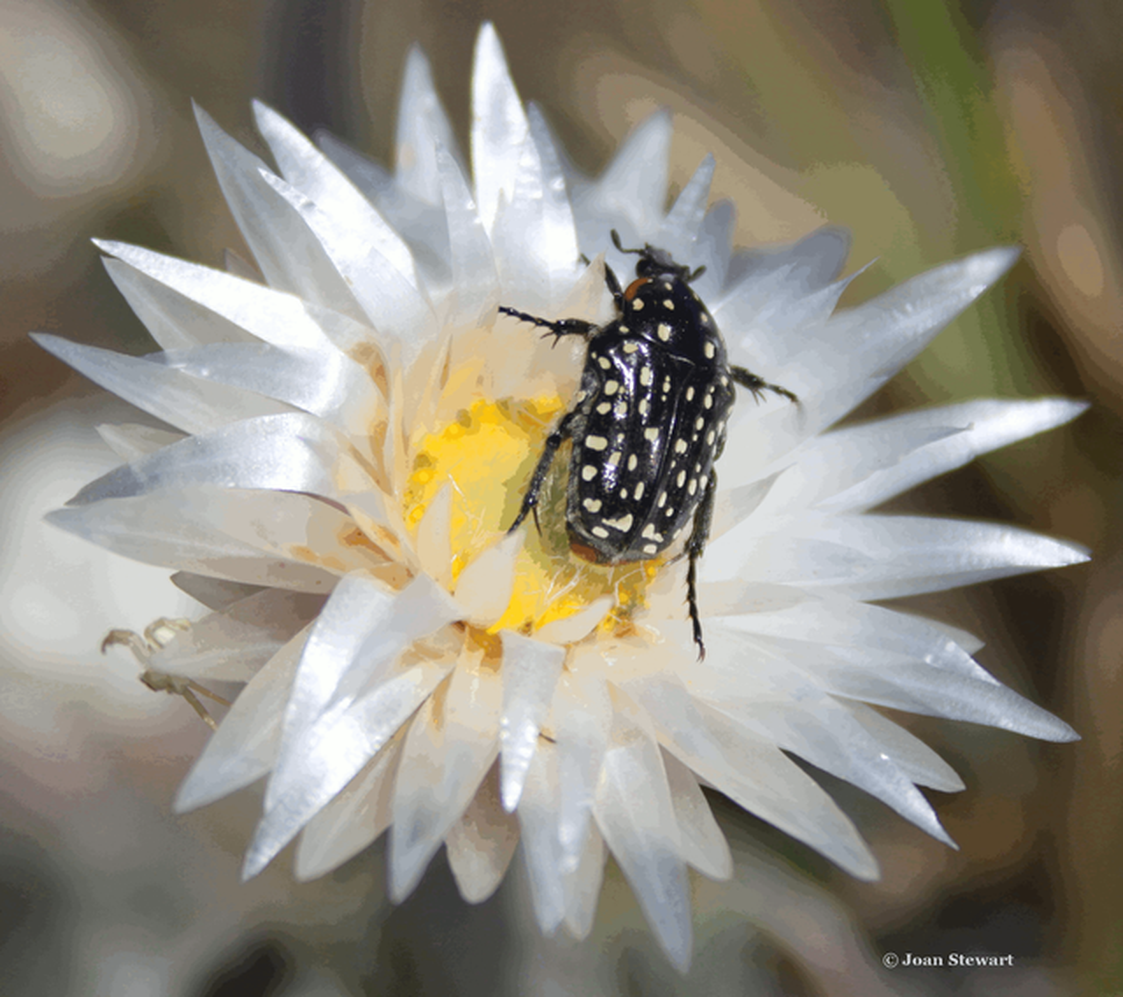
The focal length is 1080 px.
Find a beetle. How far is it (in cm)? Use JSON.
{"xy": [646, 420], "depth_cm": 4.1}
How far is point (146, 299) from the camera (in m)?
0.040
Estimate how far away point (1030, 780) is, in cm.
5.8
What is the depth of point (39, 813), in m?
0.049
